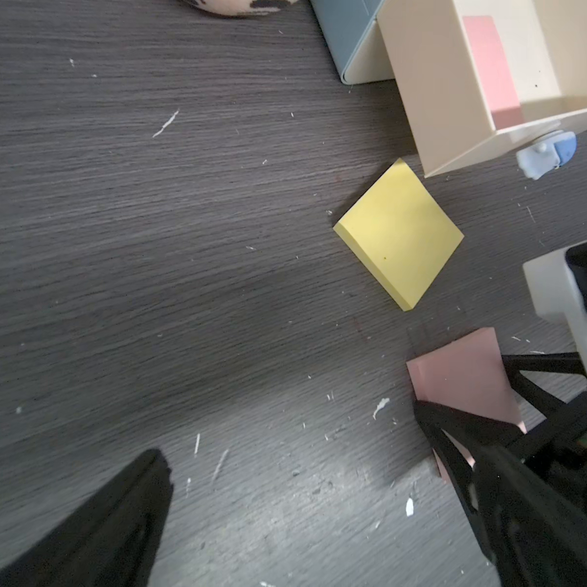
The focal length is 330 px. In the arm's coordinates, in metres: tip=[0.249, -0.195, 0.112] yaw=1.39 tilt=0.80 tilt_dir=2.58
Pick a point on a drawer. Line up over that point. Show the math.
Drawer: at (438, 101)
Spot straight below the gripper: (251, 424)
Error right in the image ≈ 0.079 m
Error up in the image ≈ 0.160 m
Image right, in the arm's axes = (cos(yaw), sin(yaw)) = (cos(1.39), sin(1.39)) = (0.180, 0.984)
Image up, in the arm's axes = (-sin(yaw), cos(yaw)) = (-0.984, 0.180)
Move = error right × image right + error up × image up = 0.079 × (0.180, 0.984) + 0.160 × (-0.984, 0.180) = (-0.143, 0.107) m
New position = tip + move = (0.249, -0.195) + (-0.143, 0.107) = (0.106, -0.088) m
Distance to move = √((-0.143)² + 0.107²) = 0.179 m
Already lined up (within 0.02 m)? 0.179 ≥ 0.02, so no
